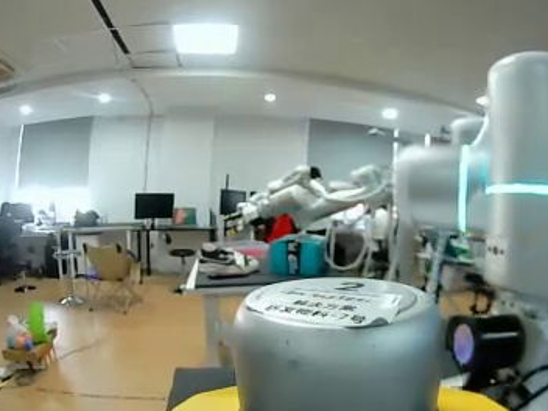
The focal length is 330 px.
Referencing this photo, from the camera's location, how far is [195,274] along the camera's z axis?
1.535 meters

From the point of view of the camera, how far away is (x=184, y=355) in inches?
86.55

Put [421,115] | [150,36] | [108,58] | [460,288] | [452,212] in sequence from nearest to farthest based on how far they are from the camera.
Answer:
[452,212], [150,36], [108,58], [460,288], [421,115]

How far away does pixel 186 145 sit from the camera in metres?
4.924

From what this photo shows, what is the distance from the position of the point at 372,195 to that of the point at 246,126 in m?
3.943

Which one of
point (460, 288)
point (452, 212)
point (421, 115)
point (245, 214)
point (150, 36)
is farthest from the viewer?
point (421, 115)

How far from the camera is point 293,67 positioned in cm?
362.2

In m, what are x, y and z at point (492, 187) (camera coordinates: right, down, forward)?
(0.160, -0.018, 0.206)

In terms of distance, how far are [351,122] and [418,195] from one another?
525.1 cm

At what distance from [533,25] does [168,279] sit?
16.773 ft

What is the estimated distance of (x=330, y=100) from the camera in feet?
14.270

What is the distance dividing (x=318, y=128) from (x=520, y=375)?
5.238 meters

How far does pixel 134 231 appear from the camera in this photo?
4.454 metres

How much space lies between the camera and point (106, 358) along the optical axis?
204.2 cm

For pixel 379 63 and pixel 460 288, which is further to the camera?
pixel 460 288

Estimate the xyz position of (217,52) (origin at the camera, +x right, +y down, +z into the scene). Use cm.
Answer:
(-63.9, -155.8, 308.9)

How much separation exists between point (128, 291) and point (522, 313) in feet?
13.837

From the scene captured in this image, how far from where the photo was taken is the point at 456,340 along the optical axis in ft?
0.688

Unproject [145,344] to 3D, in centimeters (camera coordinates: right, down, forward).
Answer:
(-107.8, 105.0, 233.7)

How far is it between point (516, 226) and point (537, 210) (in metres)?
0.020

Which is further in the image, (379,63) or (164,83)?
(164,83)

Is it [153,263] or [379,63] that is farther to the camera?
[153,263]

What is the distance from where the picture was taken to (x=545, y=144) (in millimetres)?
162
